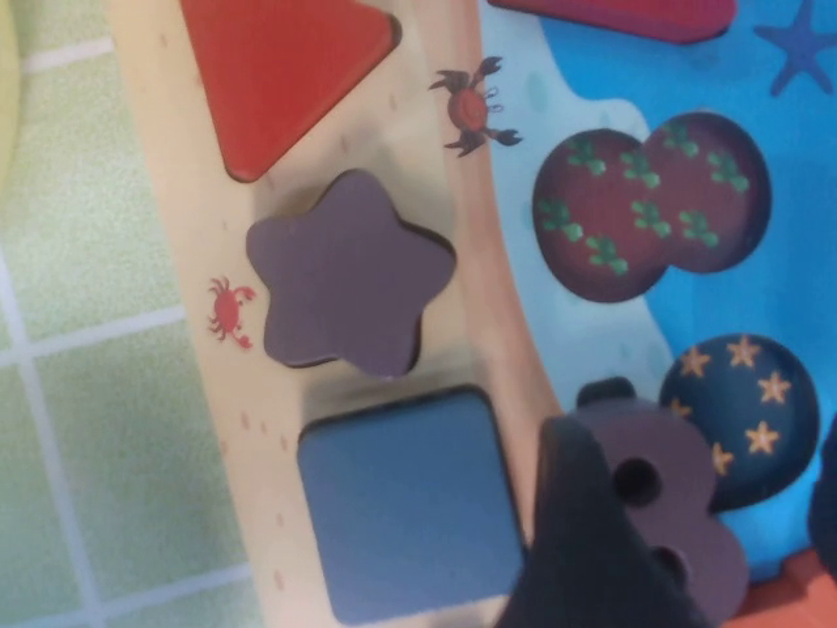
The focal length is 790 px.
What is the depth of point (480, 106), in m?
0.135
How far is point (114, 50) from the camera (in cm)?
13.5
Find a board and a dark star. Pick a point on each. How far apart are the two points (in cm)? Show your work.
Board: at (171, 195), depth ≈ 13.6 cm
Dark star: at (347, 275), depth ≈ 12.9 cm
Difference across the image ≈ 3.4 cm
Depth difference = 13.6 − 12.9 = 0.7 cm
Straight-line distance = √(difference across the image² + depth difference²) = √(3.4² + 0.7²) = 3.5 cm
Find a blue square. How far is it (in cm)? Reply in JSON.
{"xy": [404, 504], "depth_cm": 13.3}
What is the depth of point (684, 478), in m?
0.125
